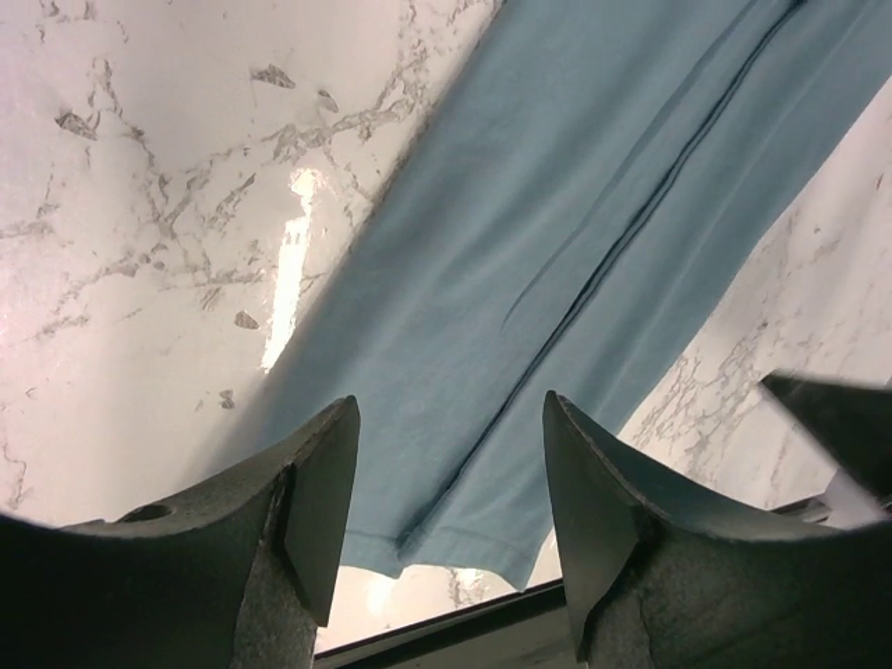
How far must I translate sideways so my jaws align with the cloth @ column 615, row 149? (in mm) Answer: right: 85
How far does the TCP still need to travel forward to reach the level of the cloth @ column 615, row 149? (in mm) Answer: 171
